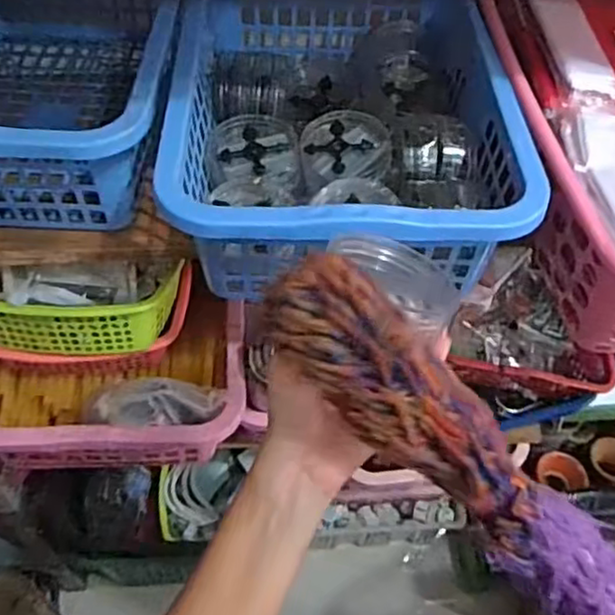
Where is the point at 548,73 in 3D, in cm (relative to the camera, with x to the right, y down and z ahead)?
(22.3, -21.6, 60.4)

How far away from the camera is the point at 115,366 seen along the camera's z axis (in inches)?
31.90

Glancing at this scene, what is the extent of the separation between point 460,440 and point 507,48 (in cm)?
43.8

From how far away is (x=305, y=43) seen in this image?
79.1cm

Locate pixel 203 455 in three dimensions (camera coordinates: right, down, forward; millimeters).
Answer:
(-124, 177, 826)

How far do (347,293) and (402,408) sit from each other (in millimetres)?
68

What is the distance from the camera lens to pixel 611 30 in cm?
68.1

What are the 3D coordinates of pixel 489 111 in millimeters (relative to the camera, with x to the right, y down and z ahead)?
(173, -186, 622)

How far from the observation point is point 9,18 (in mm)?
847

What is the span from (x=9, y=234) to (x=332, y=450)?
1.408ft

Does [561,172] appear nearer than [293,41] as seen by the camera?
Yes

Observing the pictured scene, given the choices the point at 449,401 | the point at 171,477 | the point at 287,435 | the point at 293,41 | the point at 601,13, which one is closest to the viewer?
the point at 449,401

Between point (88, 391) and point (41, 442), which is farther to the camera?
point (88, 391)

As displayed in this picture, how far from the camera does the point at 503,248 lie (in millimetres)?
908

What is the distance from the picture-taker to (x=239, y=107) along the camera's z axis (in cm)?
70.9

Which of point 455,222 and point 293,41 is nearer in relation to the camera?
point 455,222

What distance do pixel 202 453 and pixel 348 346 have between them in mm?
518

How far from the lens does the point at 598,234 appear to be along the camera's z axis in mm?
512

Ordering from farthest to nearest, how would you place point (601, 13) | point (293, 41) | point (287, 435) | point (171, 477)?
point (171, 477), point (293, 41), point (601, 13), point (287, 435)

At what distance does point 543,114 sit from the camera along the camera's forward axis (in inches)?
23.13

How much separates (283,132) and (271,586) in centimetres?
42.8

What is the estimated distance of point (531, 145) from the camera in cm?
57.0

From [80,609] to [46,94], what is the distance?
1114 millimetres
